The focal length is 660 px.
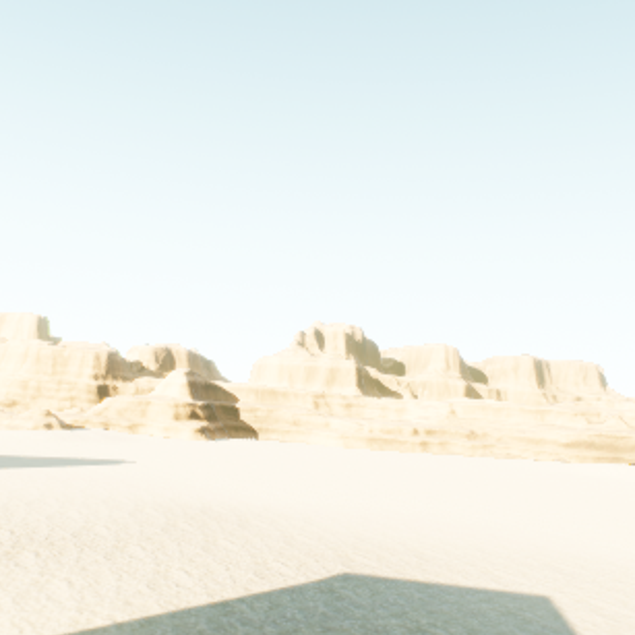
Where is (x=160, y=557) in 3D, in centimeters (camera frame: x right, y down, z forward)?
(-545, 842, 2200)

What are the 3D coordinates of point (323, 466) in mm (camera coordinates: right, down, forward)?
(477, 14774, 62650)

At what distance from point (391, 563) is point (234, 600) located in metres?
8.03

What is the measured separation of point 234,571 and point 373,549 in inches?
289

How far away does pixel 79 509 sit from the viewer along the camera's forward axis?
1171 inches

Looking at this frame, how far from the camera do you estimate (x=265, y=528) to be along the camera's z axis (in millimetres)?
28806

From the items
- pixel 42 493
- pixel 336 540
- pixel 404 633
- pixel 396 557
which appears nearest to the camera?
pixel 404 633

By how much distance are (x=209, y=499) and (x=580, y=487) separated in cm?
3981

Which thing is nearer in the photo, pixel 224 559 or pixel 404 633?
pixel 404 633

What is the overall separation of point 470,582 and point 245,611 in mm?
8839

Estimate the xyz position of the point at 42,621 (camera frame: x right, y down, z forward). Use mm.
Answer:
(-6543, 7309, 14902)

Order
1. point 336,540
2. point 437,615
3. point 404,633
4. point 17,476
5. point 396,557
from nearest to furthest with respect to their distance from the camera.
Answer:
point 404,633 → point 437,615 → point 396,557 → point 336,540 → point 17,476

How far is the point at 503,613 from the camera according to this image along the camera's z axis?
18.7m

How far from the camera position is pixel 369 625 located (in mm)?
16632

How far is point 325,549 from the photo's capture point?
83.6ft

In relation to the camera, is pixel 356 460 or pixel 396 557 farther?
pixel 356 460

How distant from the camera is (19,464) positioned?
45.6 metres

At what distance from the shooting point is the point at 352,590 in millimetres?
19833

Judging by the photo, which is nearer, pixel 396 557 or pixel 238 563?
pixel 238 563

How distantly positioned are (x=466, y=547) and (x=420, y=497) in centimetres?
1632

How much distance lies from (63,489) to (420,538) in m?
19.9

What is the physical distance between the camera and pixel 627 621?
19.0m

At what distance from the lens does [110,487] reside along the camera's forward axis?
124 ft
